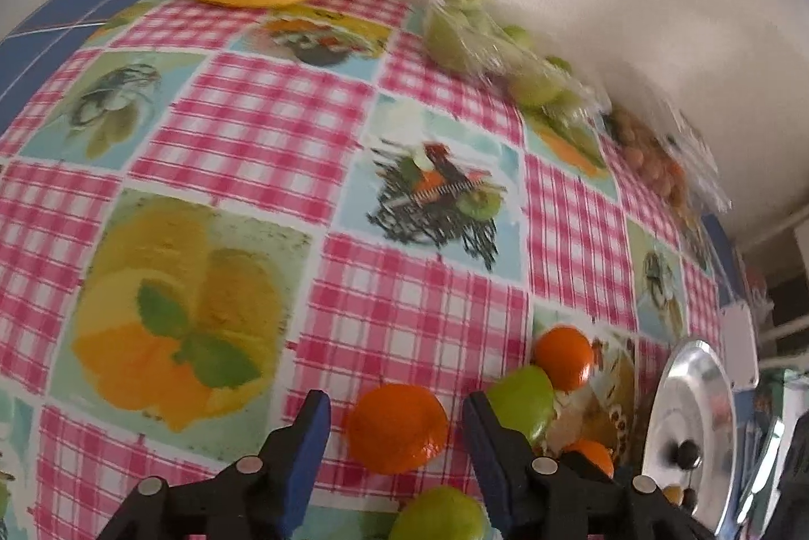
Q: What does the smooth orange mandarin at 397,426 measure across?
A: Approximately 0.039 meters
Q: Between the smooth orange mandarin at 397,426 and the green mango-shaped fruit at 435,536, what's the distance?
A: Approximately 0.048 meters
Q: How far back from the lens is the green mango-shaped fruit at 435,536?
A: Approximately 0.113 meters
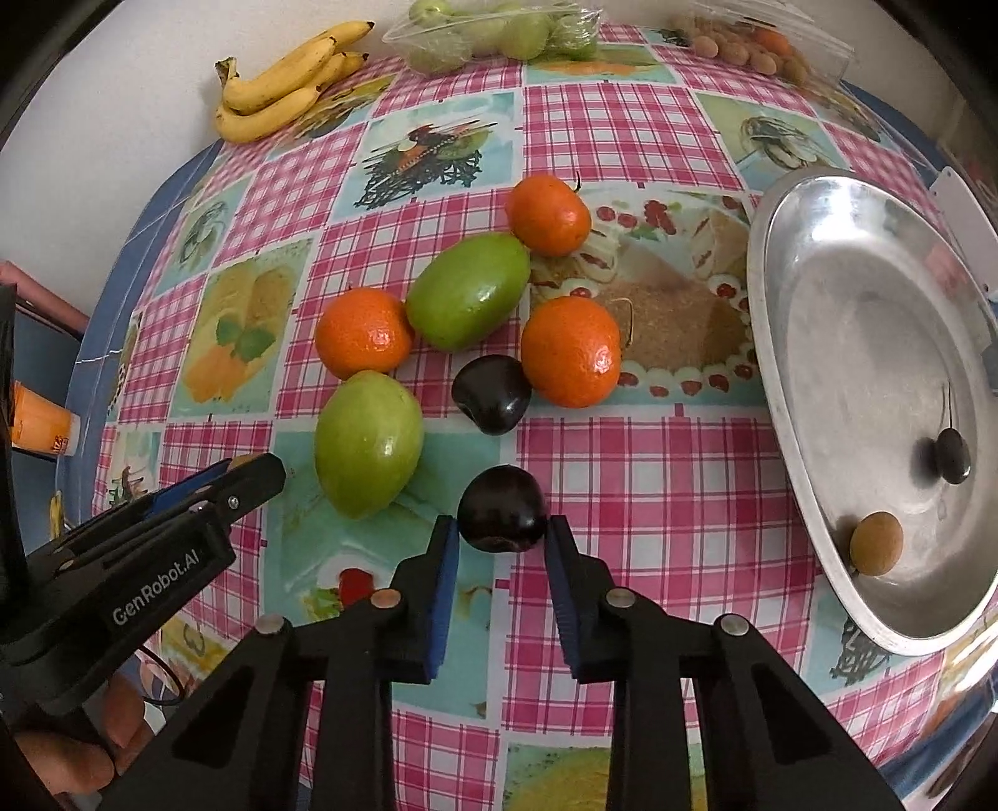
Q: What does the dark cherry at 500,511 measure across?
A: Approximately 0.027 meters
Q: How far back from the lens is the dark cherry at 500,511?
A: Approximately 0.113 meters
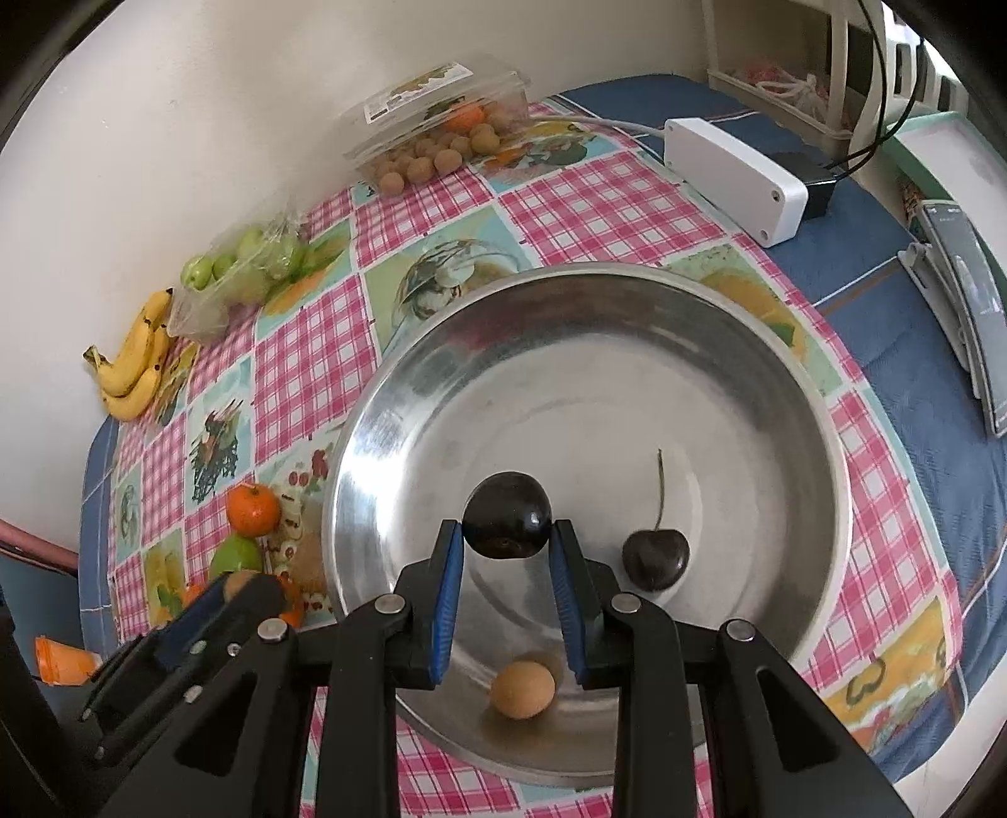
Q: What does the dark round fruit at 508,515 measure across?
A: Approximately 0.027 meters
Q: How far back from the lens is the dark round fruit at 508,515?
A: Approximately 0.113 meters
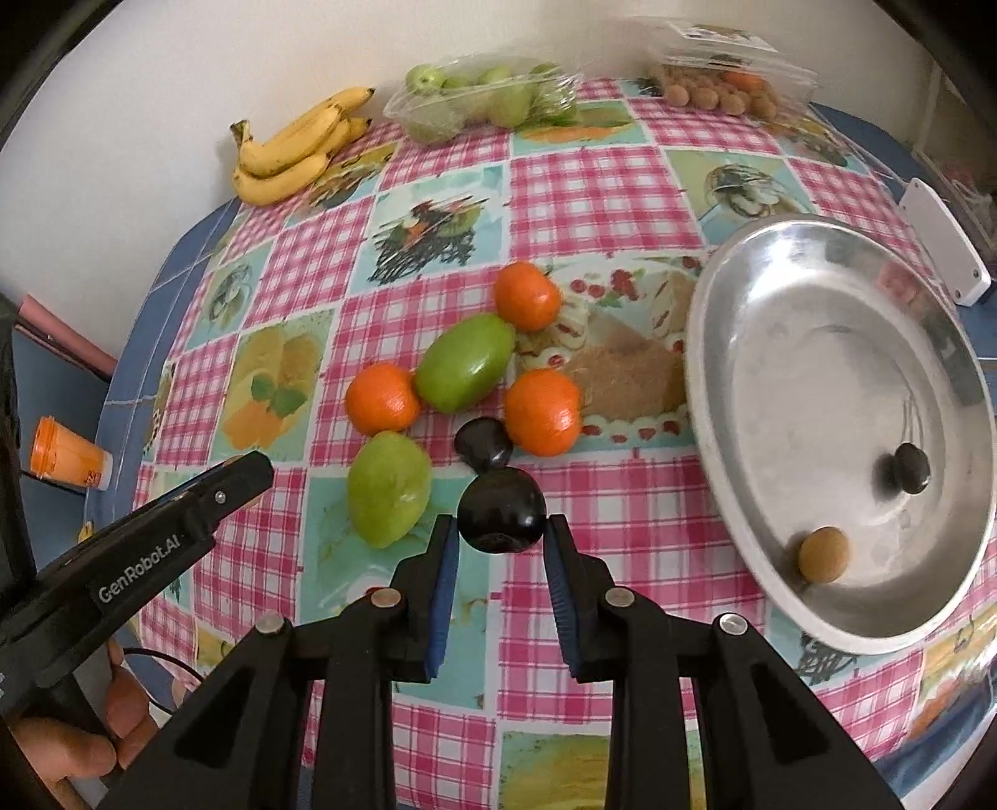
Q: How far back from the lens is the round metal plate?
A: Approximately 0.148 meters
